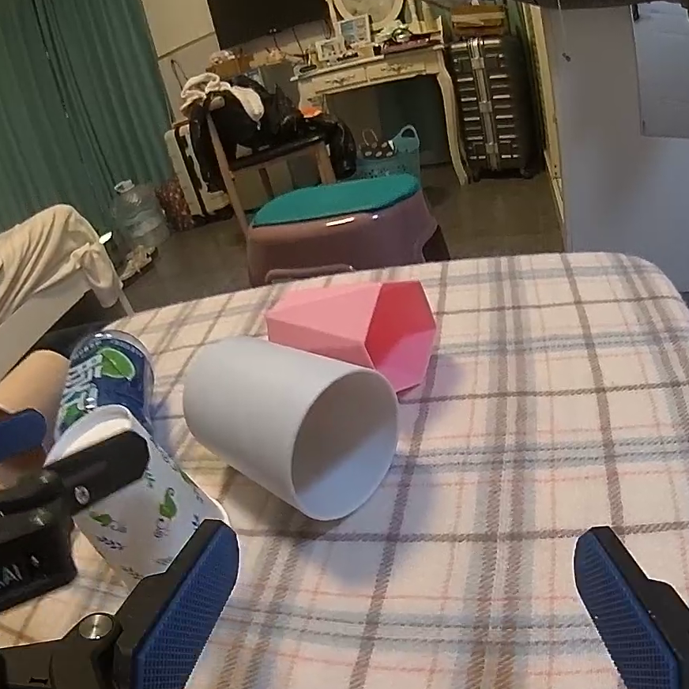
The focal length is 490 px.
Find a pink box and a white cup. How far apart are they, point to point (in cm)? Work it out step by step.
Pink box: at (379, 326), depth ~ 26.0 cm
White cup: at (274, 426), depth ~ 19.4 cm
Difference in the image plane ~ 6.3 cm
Depth difference = 26.0 - 19.4 = 6.6 cm
Straight-line distance = sqrt(difference in the image plane**2 + depth difference**2) = sqrt(6.3**2 + 6.6**2) = 9.1 cm
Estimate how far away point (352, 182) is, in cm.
84.8
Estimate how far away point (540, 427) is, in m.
0.247
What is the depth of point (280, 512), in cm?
23.9
